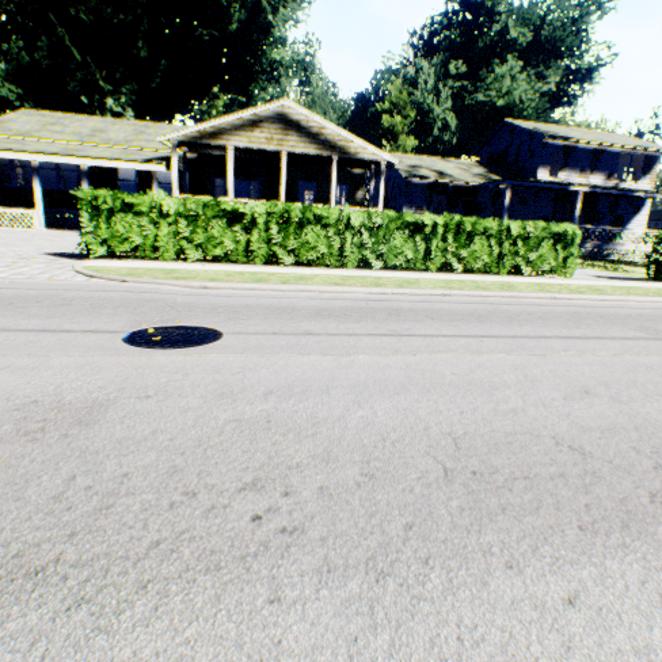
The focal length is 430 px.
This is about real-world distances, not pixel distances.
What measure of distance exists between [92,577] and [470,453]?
2.27 m

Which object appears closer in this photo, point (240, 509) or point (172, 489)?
point (240, 509)

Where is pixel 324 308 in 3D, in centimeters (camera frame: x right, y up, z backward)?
(-8, 41, -771)

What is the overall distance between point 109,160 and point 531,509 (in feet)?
74.8

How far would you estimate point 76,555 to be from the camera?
6.97ft

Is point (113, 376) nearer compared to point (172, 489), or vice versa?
point (172, 489)

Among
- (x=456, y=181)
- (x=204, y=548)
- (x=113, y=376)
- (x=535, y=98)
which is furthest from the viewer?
(x=535, y=98)

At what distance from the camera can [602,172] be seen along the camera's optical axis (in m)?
30.9

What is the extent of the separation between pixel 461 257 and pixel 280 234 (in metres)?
5.59

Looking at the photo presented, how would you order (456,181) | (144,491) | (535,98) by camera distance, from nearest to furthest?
1. (144,491)
2. (456,181)
3. (535,98)

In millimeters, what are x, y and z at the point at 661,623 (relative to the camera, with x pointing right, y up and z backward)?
(1391, -1226, -1757)

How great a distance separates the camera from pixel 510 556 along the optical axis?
2.11 metres

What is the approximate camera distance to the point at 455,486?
267cm

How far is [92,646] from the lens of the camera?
1.70 m

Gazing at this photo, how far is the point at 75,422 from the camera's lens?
3.38 metres

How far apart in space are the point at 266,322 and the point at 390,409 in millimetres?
3267

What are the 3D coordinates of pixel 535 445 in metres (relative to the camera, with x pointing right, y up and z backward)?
(1.54, -0.86, -3.17)

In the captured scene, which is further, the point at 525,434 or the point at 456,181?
the point at 456,181

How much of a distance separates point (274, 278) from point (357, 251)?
139 inches

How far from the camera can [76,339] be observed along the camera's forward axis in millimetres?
5308

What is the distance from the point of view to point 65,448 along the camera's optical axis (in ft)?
9.94

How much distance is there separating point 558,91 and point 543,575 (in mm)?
56438

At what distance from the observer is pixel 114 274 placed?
9.46m
